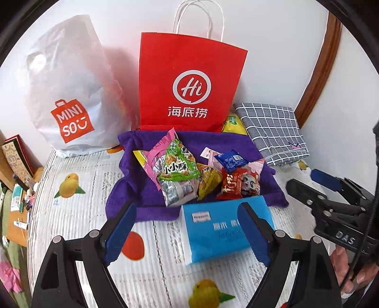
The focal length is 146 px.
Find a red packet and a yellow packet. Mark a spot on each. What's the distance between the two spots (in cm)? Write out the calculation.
Red packet: pixel (233, 186), depth ≈ 27.5 cm
Yellow packet: pixel (207, 180), depth ≈ 26.5 cm
Gap in the image plane ≈ 5.6 cm
Depth gap = 27.5 - 26.5 = 1.0 cm
Distance = sqrt(gap in the image plane^2 + depth gap^2) = sqrt(5.6^2 + 1.0^2) = 5.7 cm
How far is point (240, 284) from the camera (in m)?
0.175
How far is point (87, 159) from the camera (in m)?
0.304
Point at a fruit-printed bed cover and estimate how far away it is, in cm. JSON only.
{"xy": [78, 213], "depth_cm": 21.3}
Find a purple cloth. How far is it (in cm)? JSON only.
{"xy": [146, 189], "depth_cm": 27.5}
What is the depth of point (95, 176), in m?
0.274
